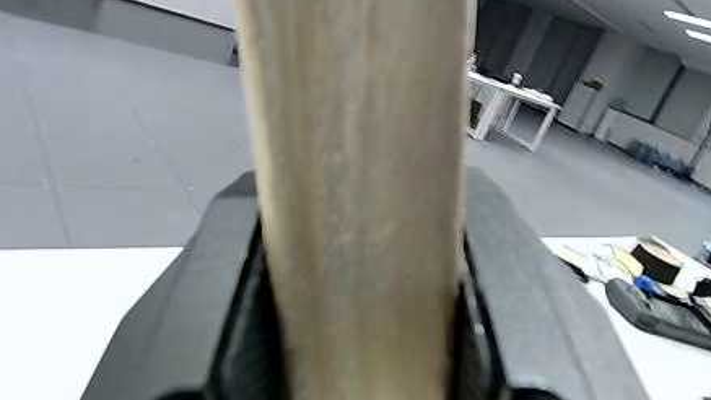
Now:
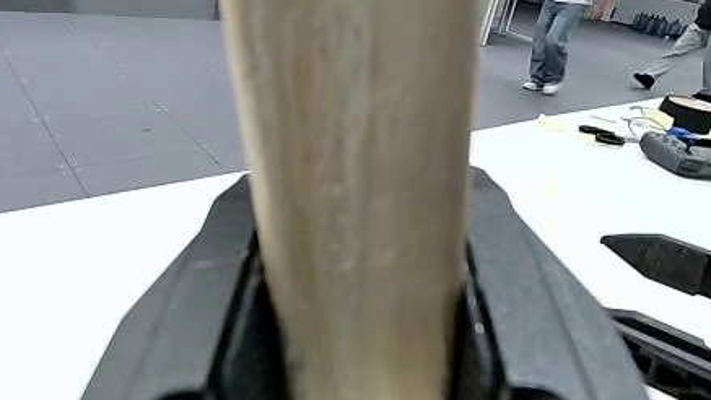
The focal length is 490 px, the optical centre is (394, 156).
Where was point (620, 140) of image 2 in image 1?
[586, 278]
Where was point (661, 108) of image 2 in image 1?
[632, 252]
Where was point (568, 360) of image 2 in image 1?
on the gripper
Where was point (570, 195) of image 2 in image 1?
hidden
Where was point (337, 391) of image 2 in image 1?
moved
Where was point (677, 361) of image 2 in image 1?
out of view
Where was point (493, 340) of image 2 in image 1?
on the gripper
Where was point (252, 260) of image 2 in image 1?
on the gripper
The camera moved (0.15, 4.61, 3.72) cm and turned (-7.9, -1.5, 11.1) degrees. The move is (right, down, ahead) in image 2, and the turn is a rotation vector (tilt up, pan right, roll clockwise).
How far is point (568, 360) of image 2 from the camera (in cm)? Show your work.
Match in image 1: it moves with the camera, so can't triangulate
Depth ≈ 5.5 cm
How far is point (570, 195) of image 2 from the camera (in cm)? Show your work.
Match in image 1: hidden, so can't triangulate
Depth ≈ 58.9 cm
